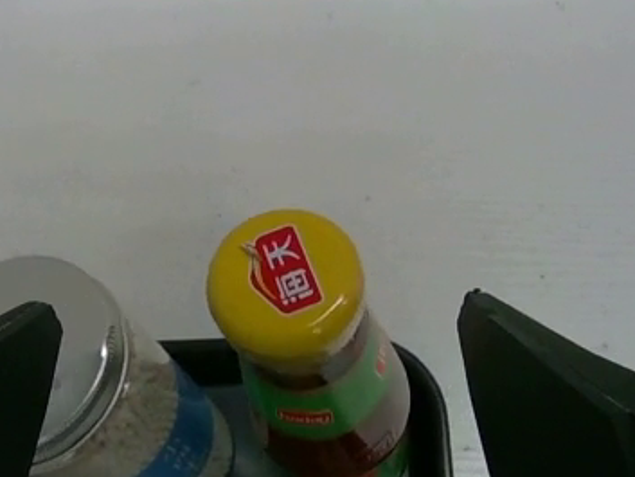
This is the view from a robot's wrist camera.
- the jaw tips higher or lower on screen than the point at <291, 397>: higher
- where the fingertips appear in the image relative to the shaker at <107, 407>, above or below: above
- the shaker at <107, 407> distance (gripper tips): 7cm
